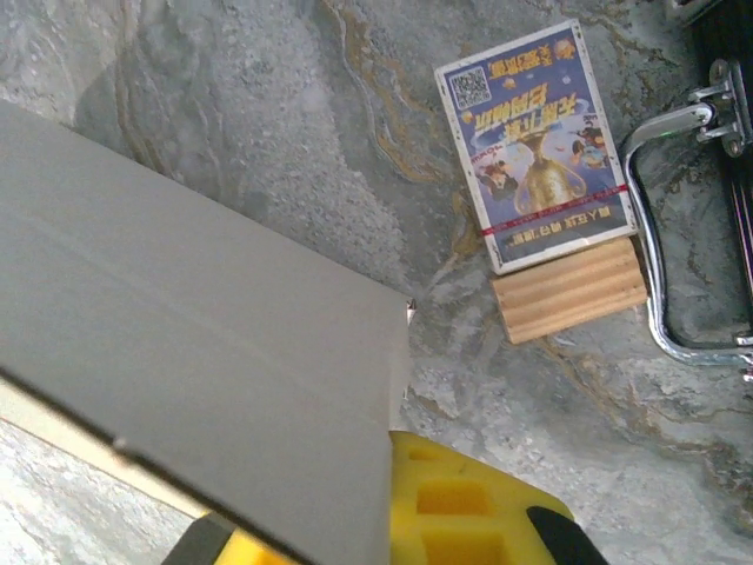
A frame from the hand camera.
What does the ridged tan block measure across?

1.1 in

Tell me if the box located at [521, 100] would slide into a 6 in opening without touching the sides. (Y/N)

Y

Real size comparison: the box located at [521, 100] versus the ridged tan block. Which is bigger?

the box

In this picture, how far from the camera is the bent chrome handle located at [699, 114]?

6.6 in

